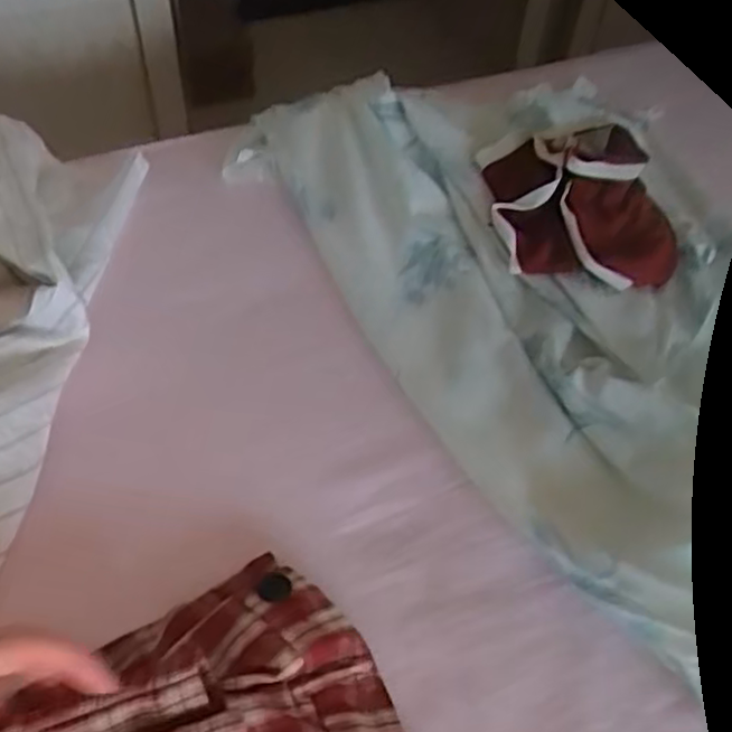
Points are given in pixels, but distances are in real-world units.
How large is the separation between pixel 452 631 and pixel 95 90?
0.823 m

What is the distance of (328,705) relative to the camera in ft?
1.424

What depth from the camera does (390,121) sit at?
0.702 meters

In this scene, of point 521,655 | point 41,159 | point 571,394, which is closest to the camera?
point 521,655

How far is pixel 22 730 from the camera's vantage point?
386mm

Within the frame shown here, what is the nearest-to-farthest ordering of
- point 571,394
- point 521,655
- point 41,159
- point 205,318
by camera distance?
point 521,655 < point 571,394 < point 205,318 < point 41,159

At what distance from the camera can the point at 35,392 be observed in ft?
1.756

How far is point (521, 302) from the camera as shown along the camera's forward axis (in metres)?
0.610

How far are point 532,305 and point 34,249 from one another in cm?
37.2

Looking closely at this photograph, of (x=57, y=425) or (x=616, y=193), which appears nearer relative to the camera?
(x=57, y=425)

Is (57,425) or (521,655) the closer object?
(521,655)

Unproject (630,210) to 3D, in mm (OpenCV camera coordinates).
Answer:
(213, -125, 630)

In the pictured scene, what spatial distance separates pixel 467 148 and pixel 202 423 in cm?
33.9

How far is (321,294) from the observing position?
62.8 centimetres

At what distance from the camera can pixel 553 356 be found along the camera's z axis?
21.91 inches

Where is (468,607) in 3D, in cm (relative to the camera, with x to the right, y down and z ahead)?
(6.5, 15.2, 49.4)

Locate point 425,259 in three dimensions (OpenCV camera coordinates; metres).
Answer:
(0.049, -0.088, 0.643)

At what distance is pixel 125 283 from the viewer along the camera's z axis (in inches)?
25.26

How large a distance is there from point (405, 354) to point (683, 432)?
0.204 m

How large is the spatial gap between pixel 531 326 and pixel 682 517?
0.563 feet

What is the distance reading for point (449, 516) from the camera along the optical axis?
1.740ft

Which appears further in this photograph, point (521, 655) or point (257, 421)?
point (257, 421)

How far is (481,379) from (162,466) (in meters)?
0.239
